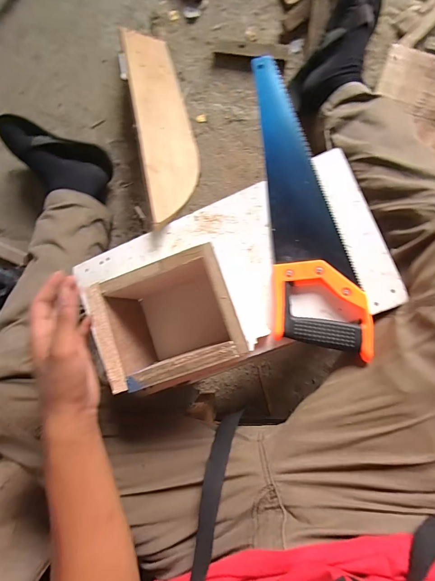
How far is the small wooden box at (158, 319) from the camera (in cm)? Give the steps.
Endpoints: (97, 349), (231, 301)
Physical size ≈ 17.3 cm
Size in pixels = √((231 − 97)² + (349 − 301)²) = 142 px
Focal length ≈ 320 px
Distance = focal length × physical size ÷ size in pixels = 320 × 17.3 ÷ 142 = 39.0 cm
